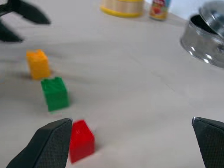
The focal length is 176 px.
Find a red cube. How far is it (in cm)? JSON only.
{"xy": [81, 140], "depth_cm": 18.1}
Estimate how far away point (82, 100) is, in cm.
28.1
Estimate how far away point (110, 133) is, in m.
0.239
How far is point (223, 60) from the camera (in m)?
0.434
